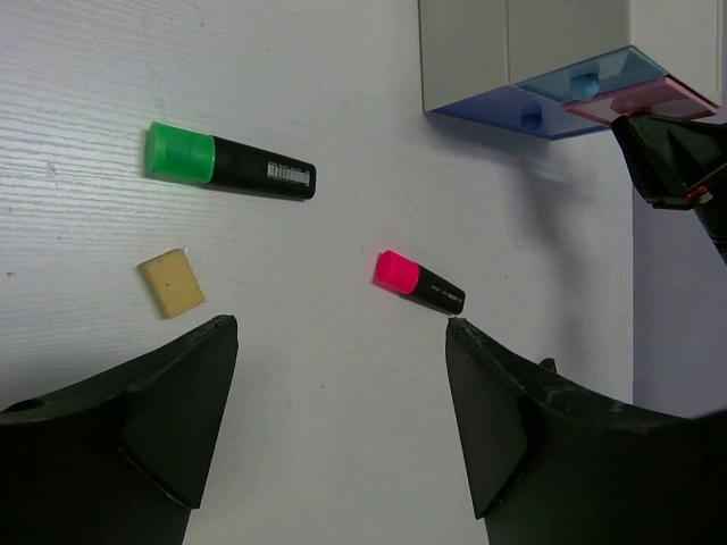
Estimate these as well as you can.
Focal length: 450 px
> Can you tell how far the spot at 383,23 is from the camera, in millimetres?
350 millimetres
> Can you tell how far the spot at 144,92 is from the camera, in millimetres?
237 millimetres
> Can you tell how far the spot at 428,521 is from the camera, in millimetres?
394 millimetres
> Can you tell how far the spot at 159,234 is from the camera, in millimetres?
243 millimetres
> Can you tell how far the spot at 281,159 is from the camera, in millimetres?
277 millimetres
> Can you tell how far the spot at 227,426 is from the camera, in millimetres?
271 millimetres
